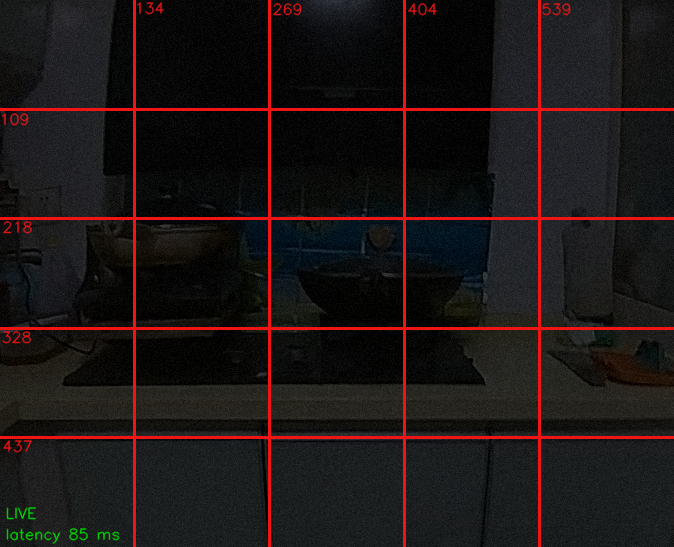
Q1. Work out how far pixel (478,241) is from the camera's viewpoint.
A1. 1.52 metres

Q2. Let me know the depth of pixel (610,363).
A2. 1.11 metres

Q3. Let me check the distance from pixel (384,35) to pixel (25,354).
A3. 1.01 metres

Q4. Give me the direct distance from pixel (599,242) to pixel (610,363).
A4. 0.41 metres

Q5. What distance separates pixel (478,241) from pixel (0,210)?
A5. 1.16 metres

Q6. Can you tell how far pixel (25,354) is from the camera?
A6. 1.24 metres

